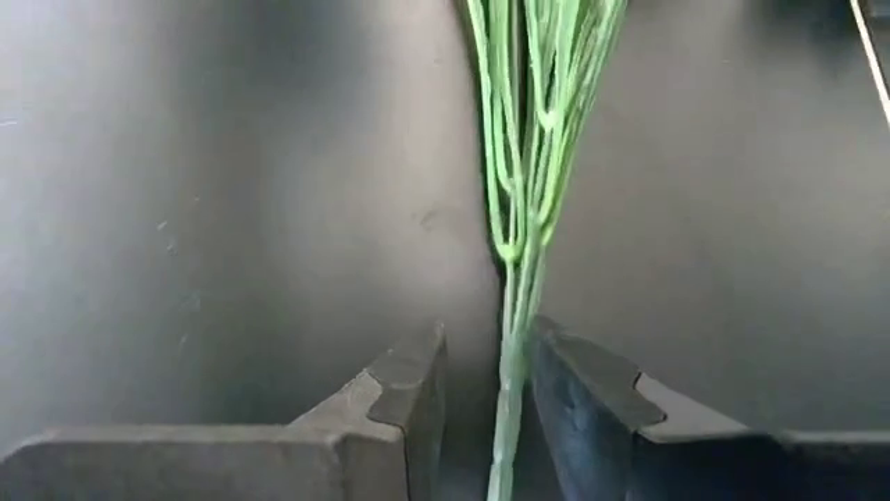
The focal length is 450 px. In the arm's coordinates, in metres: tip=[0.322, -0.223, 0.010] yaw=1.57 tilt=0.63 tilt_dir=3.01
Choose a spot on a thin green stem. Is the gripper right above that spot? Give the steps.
Thin green stem: pixel (508, 301)
Going straight down, the gripper lands at: (483, 337)
Offset right in the picture ≈ 0.006 m
Offset up in the picture ≈ 0.009 m
Picture right, in the arm's axes = (cos(yaw), sin(yaw)) = (cos(1.57), sin(1.57)) = (0.001, 1.000)
Picture up, in the arm's axes = (-sin(yaw), cos(yaw)) = (-1.000, 0.001)
Move = offset right * picture right + offset up * picture up = 0.006 * (0.001, 1.000) + 0.009 * (-1.000, 0.001) = (-0.009, 0.006) m
Goal = tip + move = (0.322, -0.223) + (-0.009, 0.006) = (0.313, -0.217) m
Length of the move = sqrt((-0.009)^2 + 0.006^2) = 0.011 m
Lined up (within 0.02 m)? 0.011 < 0.02, so yes
